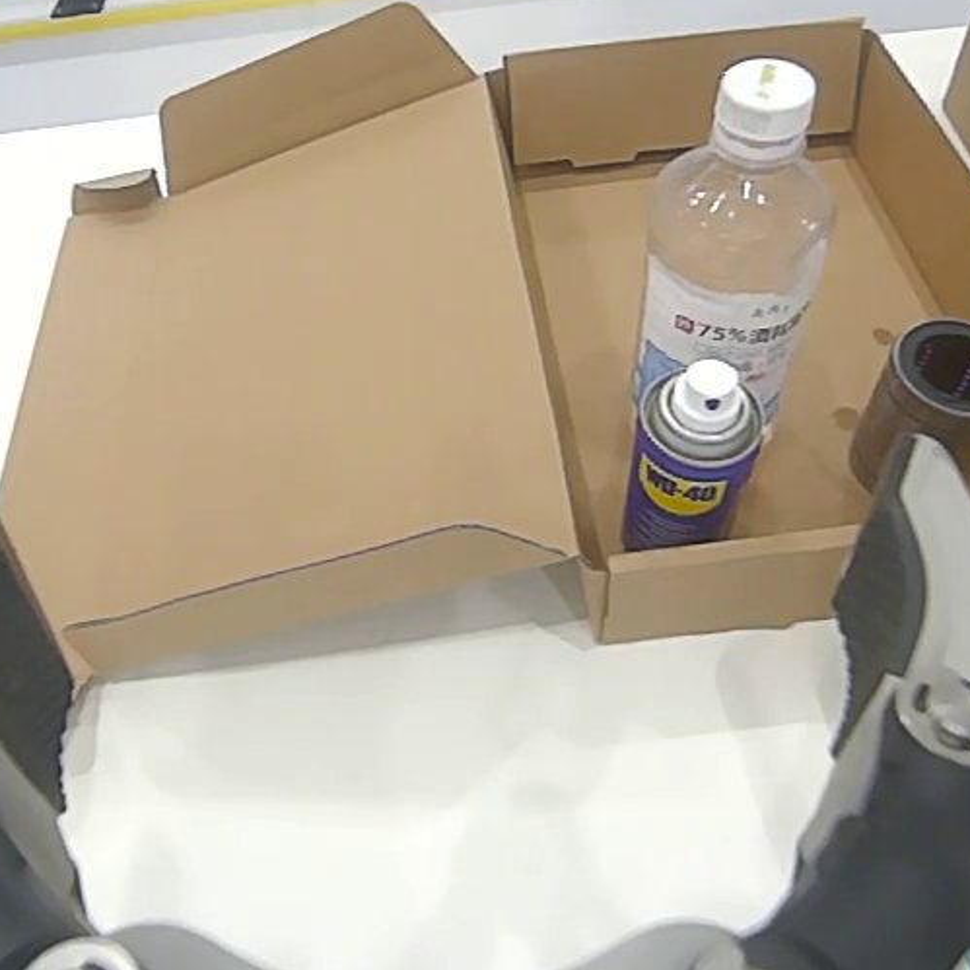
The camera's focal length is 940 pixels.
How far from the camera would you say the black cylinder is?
I'd estimate 13.7 inches.

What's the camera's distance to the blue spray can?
12.7 inches.

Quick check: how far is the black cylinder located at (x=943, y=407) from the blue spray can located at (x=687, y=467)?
Around 4.3 inches.

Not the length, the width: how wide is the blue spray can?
Looks like 1.7 inches.

